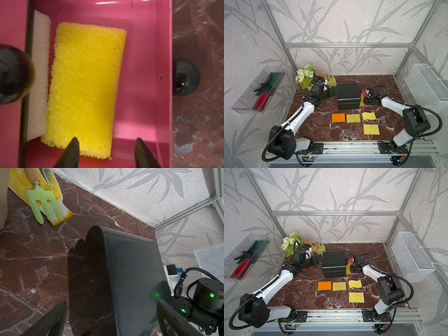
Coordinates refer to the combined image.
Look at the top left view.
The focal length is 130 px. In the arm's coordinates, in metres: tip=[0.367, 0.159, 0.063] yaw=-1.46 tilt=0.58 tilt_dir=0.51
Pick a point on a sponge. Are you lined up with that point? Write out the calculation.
Sponge: pixel (87, 89)
Spot straight below the gripper: (114, 127)
Gap right in the picture: about -0.025 m
Gap up in the picture: about 0.034 m
Picture right, in the arm's axes = (cos(yaw), sin(yaw)) = (cos(-1.46), sin(-1.46)) = (0.111, -0.994)
Picture up, in the arm's axes = (-sin(yaw), cos(yaw)) = (0.994, 0.111)
Move = gap right * picture right + gap up * picture up = -0.025 * (0.111, -0.994) + 0.034 * (0.994, 0.111) = (0.031, 0.029) m
Goal = tip + move = (0.367, 0.159) + (0.031, 0.029) = (0.398, 0.188) m
Distance to move = sqrt(0.031^2 + 0.029^2) = 0.042 m
Lined up (within 0.02 m)? 0.042 >= 0.02, so no
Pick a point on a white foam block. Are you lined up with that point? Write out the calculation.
White foam block: pixel (40, 72)
Spot straight below the gripper: (114, 127)
Gap right in the picture: about -0.064 m
Gap up in the picture: about 0.048 m
Picture right, in the arm's axes = (cos(yaw), sin(yaw)) = (cos(-1.46), sin(-1.46)) = (0.111, -0.994)
Picture up, in the arm's axes = (-sin(yaw), cos(yaw)) = (0.994, 0.111)
Move = gap right * picture right + gap up * picture up = -0.064 * (0.111, -0.994) + 0.048 * (0.994, 0.111) = (0.041, 0.069) m
Goal = tip + move = (0.367, 0.159) + (0.041, 0.069) = (0.408, 0.228) m
Distance to move = sqrt(0.041^2 + 0.069^2) = 0.080 m
Lined up (within 0.02 m)? 0.080 >= 0.02, so no
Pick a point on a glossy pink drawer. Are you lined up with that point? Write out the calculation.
Glossy pink drawer: pixel (144, 33)
Spot straight below the gripper: (114, 127)
Gap right in the picture: about 0.030 m
Gap up in the picture: about 0.089 m
Picture right, in the arm's axes = (cos(yaw), sin(yaw)) = (cos(-1.46), sin(-1.46)) = (0.111, -0.994)
Picture up, in the arm's axes = (-sin(yaw), cos(yaw)) = (0.994, 0.111)
Move = gap right * picture right + gap up * picture up = 0.030 * (0.111, -0.994) + 0.089 * (0.994, 0.111) = (0.092, -0.020) m
Goal = tip + move = (0.367, 0.159) + (0.092, -0.020) = (0.459, 0.139) m
Distance to move = sqrt(0.092^2 + (-0.020)^2) = 0.094 m
Lined up (within 0.02 m)? 0.094 >= 0.02, so no
